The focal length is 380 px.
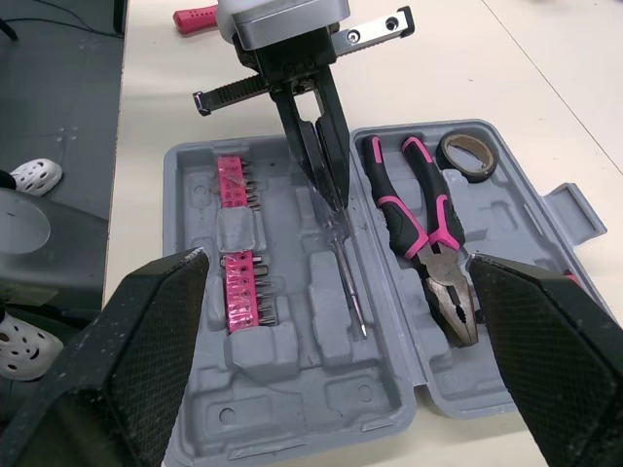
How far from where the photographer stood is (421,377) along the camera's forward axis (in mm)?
190

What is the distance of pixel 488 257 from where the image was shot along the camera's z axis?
0.310 feet

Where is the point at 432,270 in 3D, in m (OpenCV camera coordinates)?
(0.071, 0.019, 0.222)

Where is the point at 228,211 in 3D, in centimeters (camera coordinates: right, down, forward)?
(-5.1, -1.7, 23.3)

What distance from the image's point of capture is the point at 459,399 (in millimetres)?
191

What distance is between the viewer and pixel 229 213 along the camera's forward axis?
0.232 metres

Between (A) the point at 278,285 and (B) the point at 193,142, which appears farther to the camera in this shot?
(B) the point at 193,142

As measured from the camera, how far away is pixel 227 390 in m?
0.193

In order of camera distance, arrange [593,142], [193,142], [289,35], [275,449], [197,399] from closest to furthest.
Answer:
[289,35]
[275,449]
[197,399]
[193,142]
[593,142]

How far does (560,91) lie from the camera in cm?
36.1

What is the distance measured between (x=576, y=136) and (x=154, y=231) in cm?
35.7

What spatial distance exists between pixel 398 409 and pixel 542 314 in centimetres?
12.9

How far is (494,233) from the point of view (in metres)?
0.253

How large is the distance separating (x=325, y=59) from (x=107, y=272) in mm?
176

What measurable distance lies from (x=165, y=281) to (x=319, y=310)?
5.55 inches

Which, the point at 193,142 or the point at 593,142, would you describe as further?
the point at 593,142

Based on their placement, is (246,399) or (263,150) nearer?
(246,399)

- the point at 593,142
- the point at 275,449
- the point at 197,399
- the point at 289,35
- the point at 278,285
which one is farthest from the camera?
the point at 593,142

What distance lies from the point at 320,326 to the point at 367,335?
27mm

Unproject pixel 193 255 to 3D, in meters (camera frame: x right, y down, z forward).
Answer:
(-0.028, 0.004, 0.091)

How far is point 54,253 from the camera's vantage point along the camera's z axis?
1.093ft

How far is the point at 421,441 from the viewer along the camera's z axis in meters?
0.193
